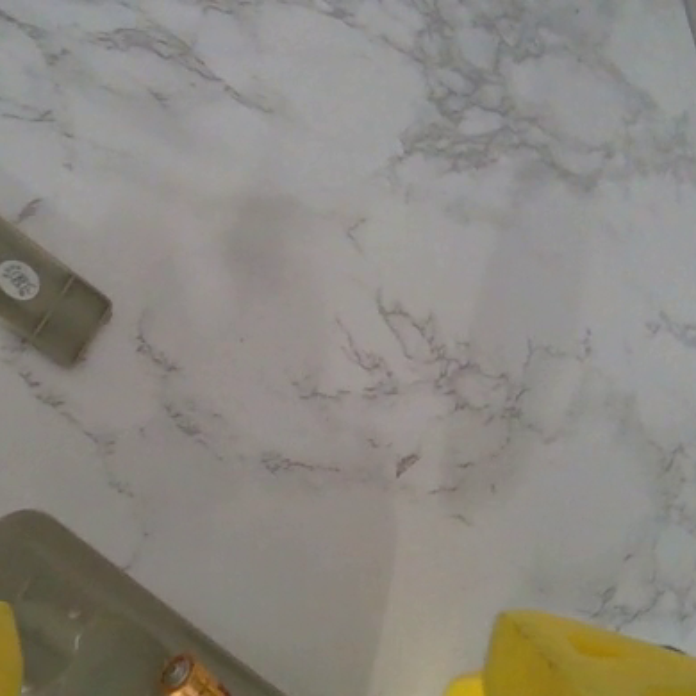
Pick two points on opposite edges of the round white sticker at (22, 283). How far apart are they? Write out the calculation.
True span ≈ 1.2 cm
Endpoints: (1, 262), (35, 296)
Apparent span = √((35 − 1)² + (296 − 262)²) = 48 px
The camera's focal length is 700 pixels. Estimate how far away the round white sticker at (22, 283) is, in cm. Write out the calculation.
Distance = focal length × true span / apparent span = 700 × 1.2 / 48 = 17.5 cm
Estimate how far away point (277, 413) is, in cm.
22.0
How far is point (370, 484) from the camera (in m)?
0.237
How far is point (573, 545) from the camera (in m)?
0.297
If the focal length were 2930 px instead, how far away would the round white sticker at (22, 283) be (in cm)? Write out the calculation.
Distance = focal length × true span / apparent span = 2930 × 1.2 / 48 = 73.2 cm
